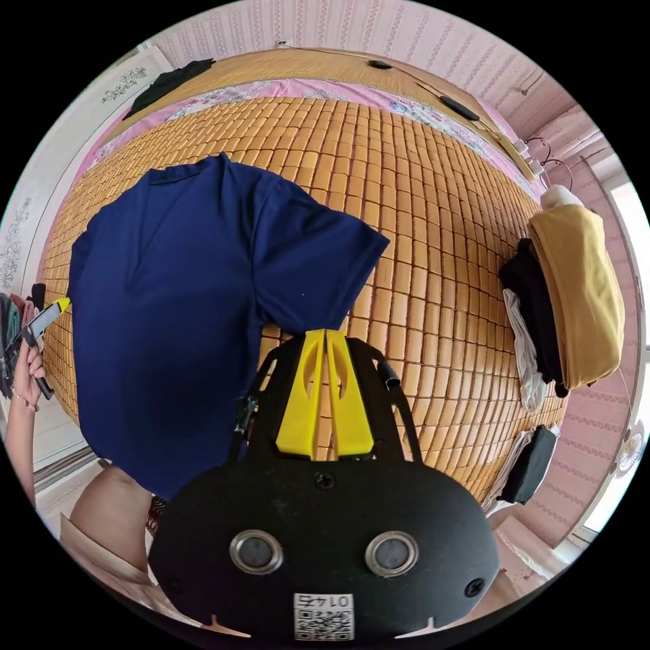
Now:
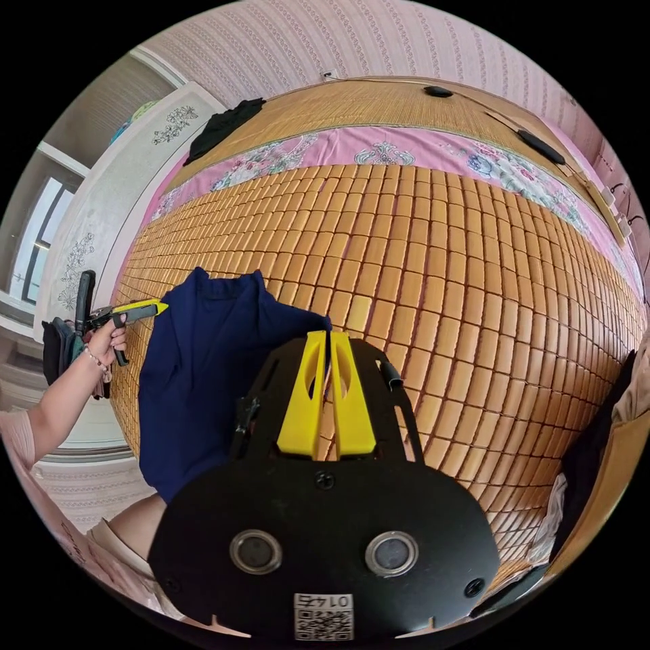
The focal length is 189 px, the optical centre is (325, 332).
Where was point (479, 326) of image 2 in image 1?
[393, 172]
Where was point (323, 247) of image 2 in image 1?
[279, 134]
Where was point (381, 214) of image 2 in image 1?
[321, 120]
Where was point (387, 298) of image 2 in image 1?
[328, 155]
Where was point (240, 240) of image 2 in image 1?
[202, 140]
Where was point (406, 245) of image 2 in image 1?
[339, 134]
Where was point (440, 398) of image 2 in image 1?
[375, 204]
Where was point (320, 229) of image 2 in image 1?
[275, 126]
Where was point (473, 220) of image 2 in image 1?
[386, 129]
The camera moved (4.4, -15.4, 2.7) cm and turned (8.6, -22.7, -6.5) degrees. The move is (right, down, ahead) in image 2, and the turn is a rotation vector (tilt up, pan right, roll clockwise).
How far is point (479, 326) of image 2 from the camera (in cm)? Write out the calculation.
Same point in image 1: (393, 172)
Lens distortion: too large to triangulate
Depth: about 12.7 cm
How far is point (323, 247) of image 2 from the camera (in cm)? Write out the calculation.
Same point in image 1: (279, 134)
Lens distortion: too large to triangulate
Depth: about 18.4 cm
